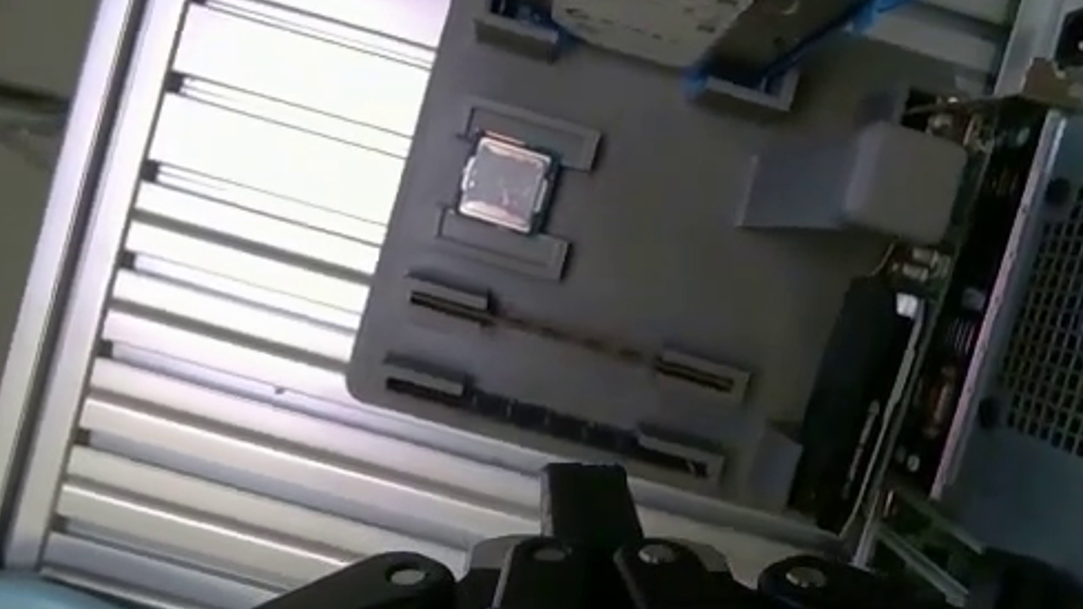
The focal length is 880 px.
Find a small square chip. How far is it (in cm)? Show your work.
Location: (508, 178)
Endpoints: (464, 170), (549, 195)
Apparent span = √((549 − 464)² + (195 − 170)²) = 89 px
Real span ≈ 3.6 cm
Distance from the camera = focal length × real span / apparent span = 880 × 3.6 / 89 = 35.6 cm
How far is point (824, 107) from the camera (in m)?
0.372
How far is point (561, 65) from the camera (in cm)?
36.6
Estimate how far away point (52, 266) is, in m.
0.371
